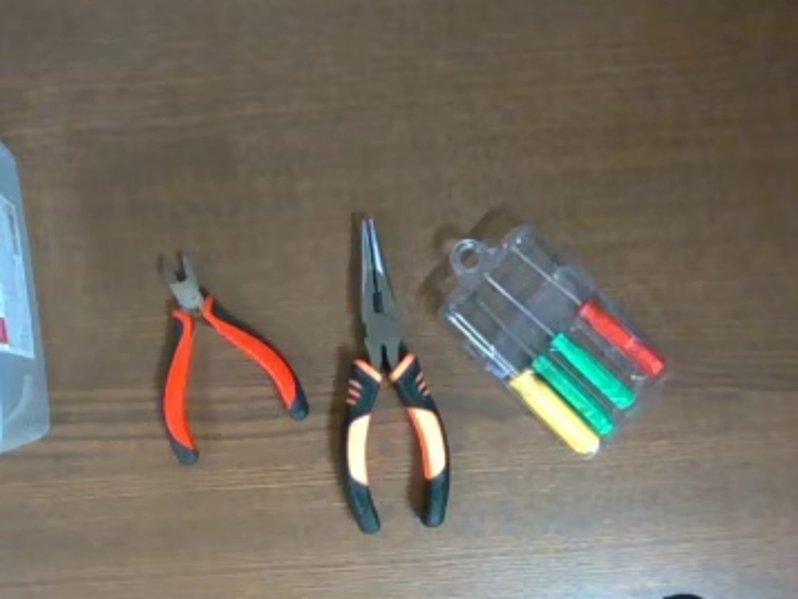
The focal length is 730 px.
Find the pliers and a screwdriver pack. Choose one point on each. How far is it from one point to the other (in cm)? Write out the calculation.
Pliers: at (197, 300), depth ≈ 39.4 cm
Screwdriver pack: at (555, 340), depth ≈ 39.2 cm
Offset across the image ≈ 19.5 cm
Depth offset = 39.4 - 39.2 = 0.2 cm
Distance = √(offset across the image² + depth offset²) = √(19.5² + 0.2²) = 19.5 cm
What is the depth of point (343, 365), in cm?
40.1
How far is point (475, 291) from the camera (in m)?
0.40
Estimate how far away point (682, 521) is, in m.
0.40
